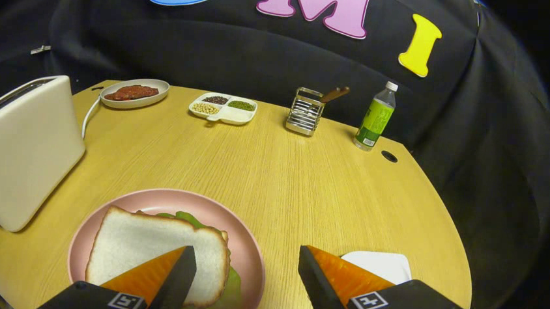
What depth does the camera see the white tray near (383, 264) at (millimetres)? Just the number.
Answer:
223
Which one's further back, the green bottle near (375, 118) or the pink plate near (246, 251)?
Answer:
green bottle
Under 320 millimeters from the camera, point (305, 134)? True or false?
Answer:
false
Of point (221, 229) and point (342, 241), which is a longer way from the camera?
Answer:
point (342, 241)
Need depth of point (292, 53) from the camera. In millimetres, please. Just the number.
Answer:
581
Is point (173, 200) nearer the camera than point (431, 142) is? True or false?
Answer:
true
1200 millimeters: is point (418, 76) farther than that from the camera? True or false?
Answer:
false
